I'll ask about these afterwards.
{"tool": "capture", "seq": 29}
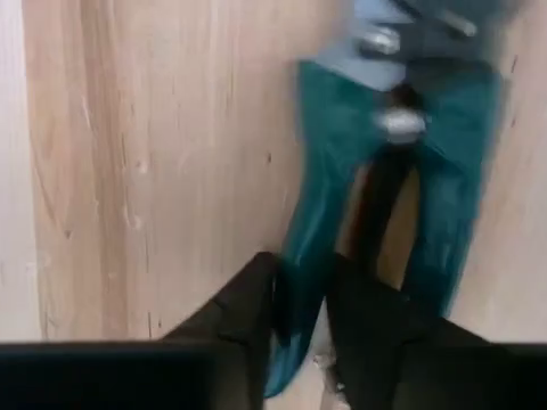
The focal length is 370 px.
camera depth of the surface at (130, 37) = 0.087 meters
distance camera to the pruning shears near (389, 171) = 0.090 meters
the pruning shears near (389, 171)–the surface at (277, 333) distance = 0.051 meters
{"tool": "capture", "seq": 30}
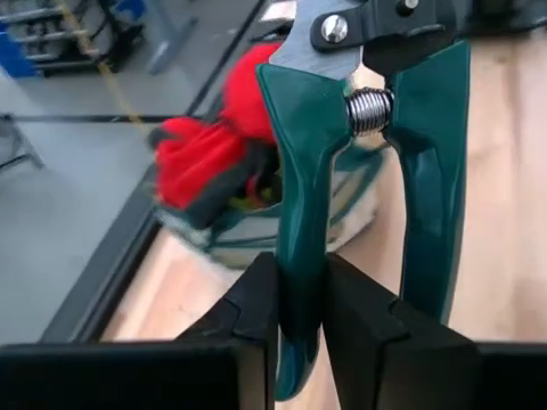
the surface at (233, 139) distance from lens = 0.253 meters
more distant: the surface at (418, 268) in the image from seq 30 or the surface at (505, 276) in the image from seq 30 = the surface at (505, 276) in the image from seq 30
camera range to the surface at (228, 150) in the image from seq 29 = 0.095 meters
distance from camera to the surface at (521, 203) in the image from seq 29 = 0.101 meters
